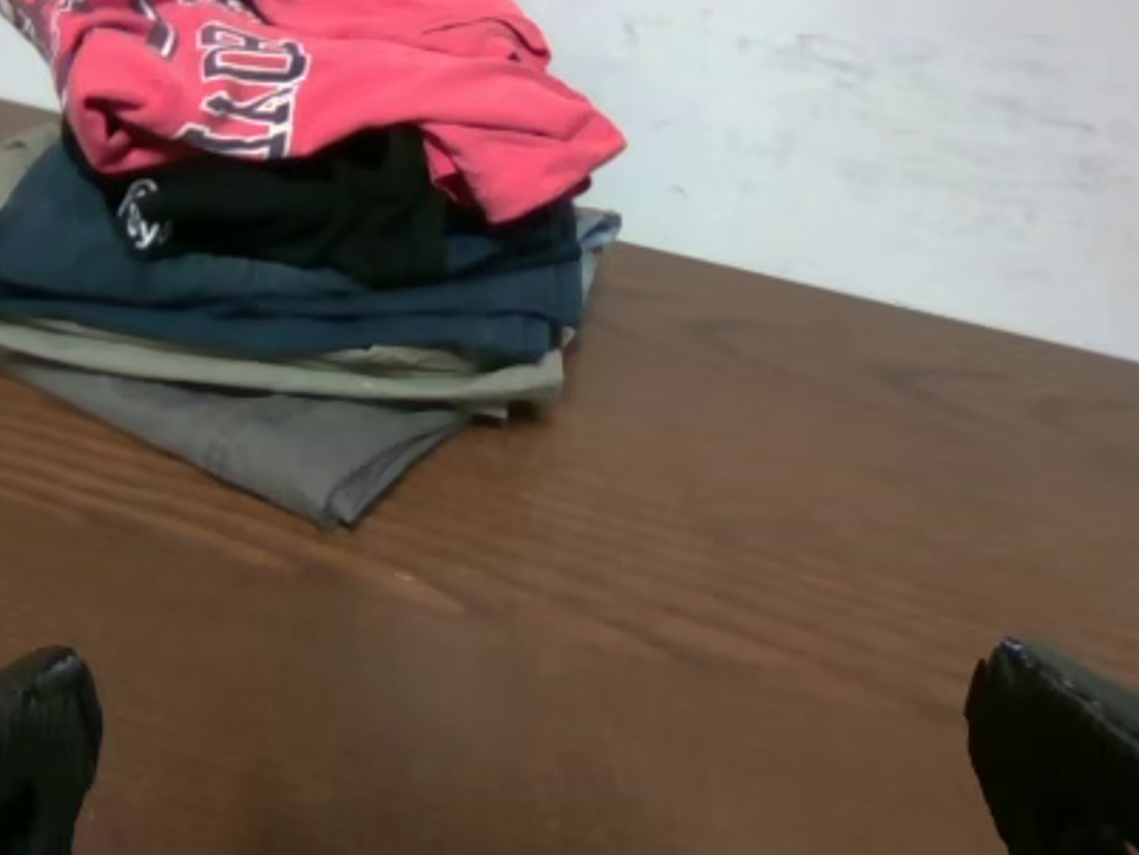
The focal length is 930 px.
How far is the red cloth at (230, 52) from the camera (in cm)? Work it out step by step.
True span ≈ 21.8 cm
Edges: (17, 26), (578, 95)
Span in the image = sqrt((578 - 17)^2 + (95 - 26)^2) = 565 px
Distance from the camera = focal length * true span / span in the image = 930 * 21.8 / 565 = 35.9 cm
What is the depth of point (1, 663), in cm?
26.6
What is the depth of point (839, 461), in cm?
44.1
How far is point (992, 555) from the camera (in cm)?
40.4
